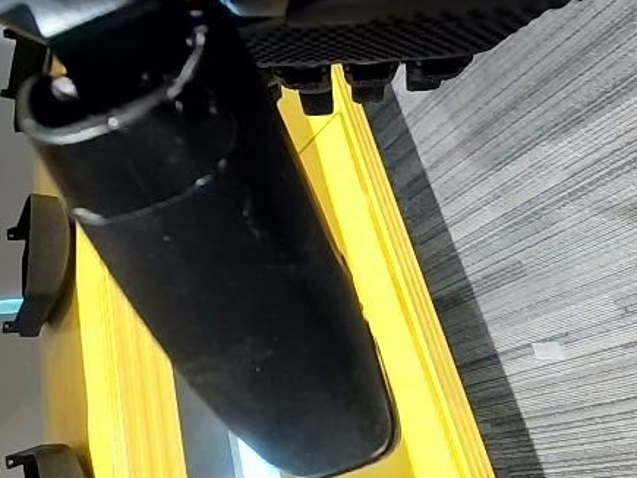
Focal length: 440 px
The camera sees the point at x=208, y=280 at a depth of 6.6 centimeters.
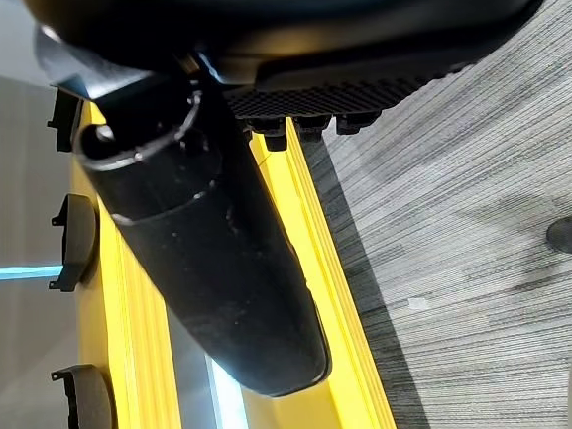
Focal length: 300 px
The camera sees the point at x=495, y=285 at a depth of 64.1 centimeters.
